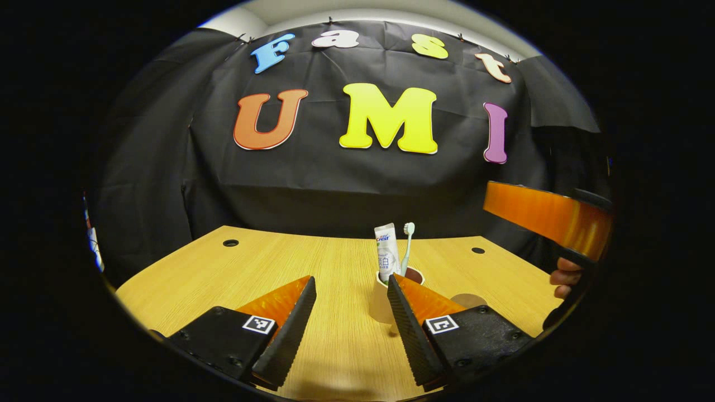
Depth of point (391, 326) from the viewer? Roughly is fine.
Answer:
Approx. 0.21 metres.
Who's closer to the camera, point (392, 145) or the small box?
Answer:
Not in the image.
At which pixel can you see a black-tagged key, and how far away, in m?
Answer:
No black-tagged key visible.
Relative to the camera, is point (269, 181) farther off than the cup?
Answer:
Yes.
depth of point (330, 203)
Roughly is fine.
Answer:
Approx. 0.57 metres.
